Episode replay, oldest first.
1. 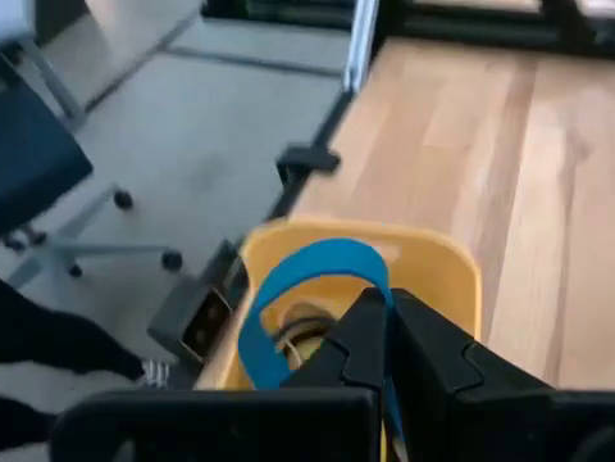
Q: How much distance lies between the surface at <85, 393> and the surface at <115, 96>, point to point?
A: They're about 136.9cm apart.
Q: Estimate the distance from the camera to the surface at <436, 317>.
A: Approximately 8.3cm.
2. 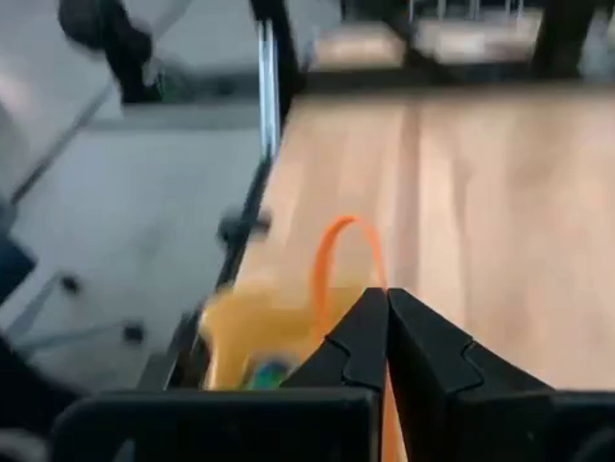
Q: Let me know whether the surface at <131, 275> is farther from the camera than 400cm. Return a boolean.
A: false
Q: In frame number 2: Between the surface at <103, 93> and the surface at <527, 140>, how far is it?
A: The distance is about 245.5cm.
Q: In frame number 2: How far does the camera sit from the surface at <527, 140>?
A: Around 46.5cm.
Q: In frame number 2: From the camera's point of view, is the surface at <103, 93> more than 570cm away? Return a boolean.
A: false
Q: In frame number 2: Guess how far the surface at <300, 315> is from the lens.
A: 34.1cm or so.
